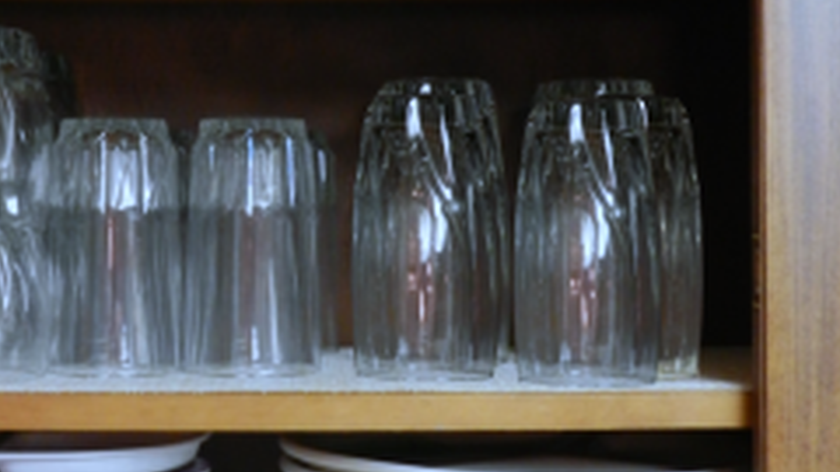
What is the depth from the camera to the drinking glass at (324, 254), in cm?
132.3
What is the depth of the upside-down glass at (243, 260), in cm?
127.6
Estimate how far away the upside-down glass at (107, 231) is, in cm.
127.9
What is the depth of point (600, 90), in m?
1.27
